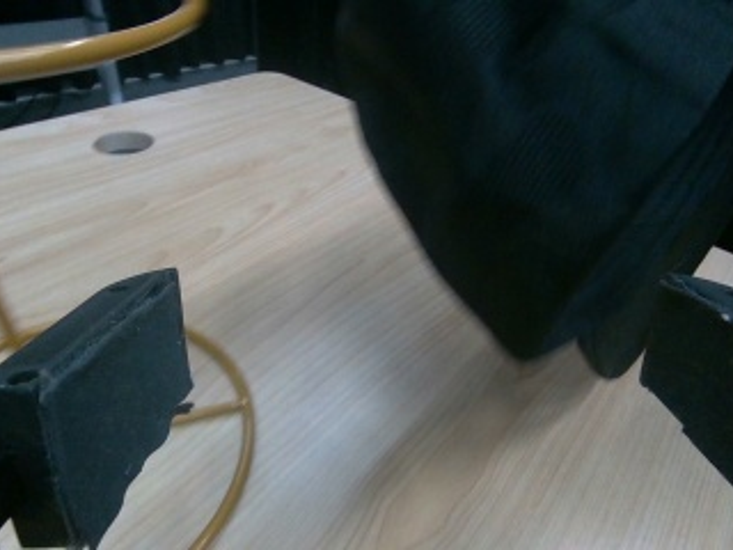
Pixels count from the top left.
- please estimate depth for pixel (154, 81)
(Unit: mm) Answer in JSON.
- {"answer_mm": 2241}
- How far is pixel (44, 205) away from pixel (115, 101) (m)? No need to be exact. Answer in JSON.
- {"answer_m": 1.54}
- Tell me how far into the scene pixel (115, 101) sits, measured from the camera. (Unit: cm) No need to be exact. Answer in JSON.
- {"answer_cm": 167}
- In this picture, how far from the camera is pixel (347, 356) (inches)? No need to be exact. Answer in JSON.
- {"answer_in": 11}
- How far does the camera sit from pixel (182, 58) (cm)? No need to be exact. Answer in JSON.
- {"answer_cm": 231}
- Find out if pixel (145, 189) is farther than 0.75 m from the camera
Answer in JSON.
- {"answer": false}
